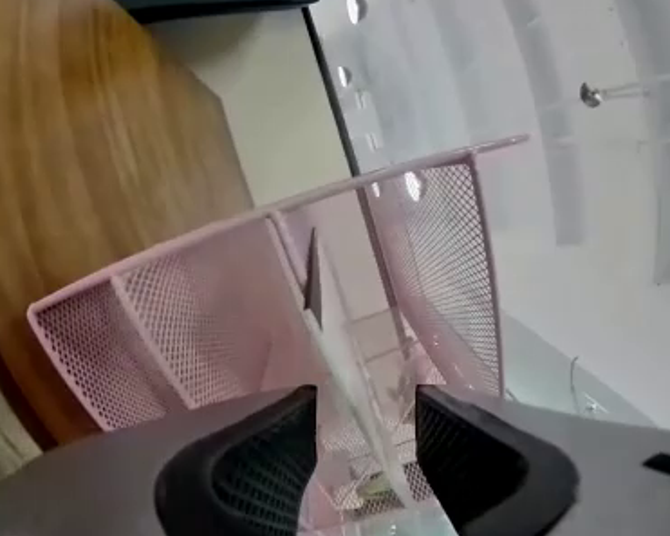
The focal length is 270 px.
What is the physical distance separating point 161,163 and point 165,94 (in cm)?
12.9

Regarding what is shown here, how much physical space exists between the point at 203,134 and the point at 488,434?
540mm

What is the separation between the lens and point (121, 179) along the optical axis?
0.217m

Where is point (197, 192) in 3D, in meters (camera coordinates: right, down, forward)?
(-0.201, -0.107, 0.373)

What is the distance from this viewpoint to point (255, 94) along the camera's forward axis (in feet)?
1.887

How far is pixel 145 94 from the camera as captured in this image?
27.2cm

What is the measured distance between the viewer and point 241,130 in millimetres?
593

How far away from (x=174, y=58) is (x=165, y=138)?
0.672 feet

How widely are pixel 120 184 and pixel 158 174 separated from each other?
0.075 m

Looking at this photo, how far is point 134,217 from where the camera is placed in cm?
23.0

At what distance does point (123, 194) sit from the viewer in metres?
0.218

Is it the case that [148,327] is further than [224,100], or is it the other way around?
[224,100]

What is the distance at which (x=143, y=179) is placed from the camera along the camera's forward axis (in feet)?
0.826

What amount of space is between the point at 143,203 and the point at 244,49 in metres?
0.547

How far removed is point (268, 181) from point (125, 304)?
572mm

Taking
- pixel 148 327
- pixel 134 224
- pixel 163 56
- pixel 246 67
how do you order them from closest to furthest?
1. pixel 148 327
2. pixel 134 224
3. pixel 163 56
4. pixel 246 67

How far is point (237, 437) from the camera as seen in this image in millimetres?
77

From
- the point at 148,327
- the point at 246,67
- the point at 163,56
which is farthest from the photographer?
the point at 246,67

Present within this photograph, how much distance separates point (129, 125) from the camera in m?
0.237

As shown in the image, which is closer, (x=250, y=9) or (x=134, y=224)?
(x=134, y=224)

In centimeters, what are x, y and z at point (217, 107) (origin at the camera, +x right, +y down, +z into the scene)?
(-26.9, -35.1, 53.5)

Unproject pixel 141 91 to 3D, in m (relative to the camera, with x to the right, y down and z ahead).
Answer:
(-0.242, -0.209, 0.264)
